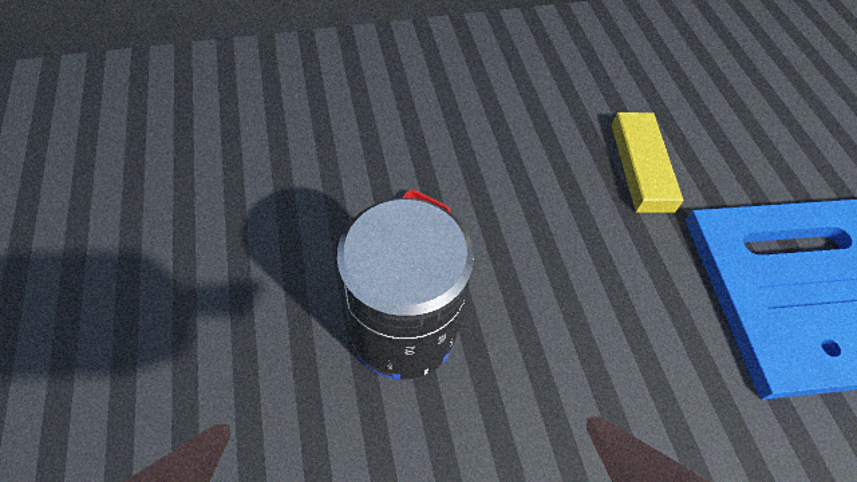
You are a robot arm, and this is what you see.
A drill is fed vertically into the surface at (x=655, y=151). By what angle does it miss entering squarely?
About 0 deg
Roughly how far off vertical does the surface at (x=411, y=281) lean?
About 90 deg
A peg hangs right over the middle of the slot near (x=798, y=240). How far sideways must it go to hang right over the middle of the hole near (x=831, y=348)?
About 8.8 cm
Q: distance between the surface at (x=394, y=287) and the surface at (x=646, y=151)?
About 28.6 cm
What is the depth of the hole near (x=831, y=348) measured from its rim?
About 1.0 cm
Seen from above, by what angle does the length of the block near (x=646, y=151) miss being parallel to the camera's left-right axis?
About 88 deg
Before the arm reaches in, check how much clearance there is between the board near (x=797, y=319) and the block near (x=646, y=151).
About 1.0 cm
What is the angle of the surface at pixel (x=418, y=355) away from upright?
About 0 deg
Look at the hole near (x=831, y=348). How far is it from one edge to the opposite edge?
About 1.3 cm
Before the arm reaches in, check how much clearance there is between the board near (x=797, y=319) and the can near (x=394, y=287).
About 19.9 cm
